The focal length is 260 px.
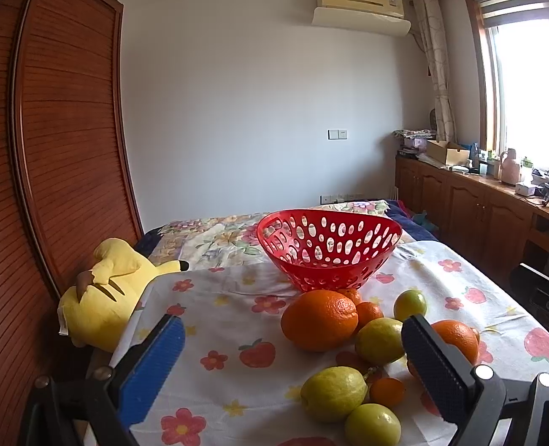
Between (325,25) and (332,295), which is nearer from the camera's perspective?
(332,295)

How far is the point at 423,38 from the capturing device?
1.598 metres

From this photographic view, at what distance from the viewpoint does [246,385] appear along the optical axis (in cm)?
26.2

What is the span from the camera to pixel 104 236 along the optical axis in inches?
37.38

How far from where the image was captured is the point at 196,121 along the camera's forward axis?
6.624ft

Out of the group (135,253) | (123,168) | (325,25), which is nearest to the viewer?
(135,253)

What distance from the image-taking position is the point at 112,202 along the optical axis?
3.441 feet

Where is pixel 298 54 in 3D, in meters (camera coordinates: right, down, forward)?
(0.177, -1.446, 1.866)

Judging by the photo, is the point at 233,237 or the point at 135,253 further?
the point at 233,237

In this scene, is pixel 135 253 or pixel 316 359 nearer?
pixel 316 359

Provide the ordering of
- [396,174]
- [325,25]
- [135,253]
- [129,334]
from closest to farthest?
[129,334] < [135,253] < [325,25] < [396,174]

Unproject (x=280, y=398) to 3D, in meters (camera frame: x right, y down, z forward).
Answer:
(0.004, 0.195, 0.241)

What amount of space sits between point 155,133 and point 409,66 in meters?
2.416

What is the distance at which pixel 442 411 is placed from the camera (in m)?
0.055

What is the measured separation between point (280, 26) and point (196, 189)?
1.633 metres

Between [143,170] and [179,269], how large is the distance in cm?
163.0

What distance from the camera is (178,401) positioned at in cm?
23.9

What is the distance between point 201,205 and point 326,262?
76.97 inches

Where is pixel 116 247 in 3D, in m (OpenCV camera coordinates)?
(-0.490, 0.066, 0.690)

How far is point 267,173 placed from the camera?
7.361 feet

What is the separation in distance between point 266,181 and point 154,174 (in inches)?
40.60

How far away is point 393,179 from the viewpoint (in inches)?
91.75

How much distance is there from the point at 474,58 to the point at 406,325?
7.672 feet
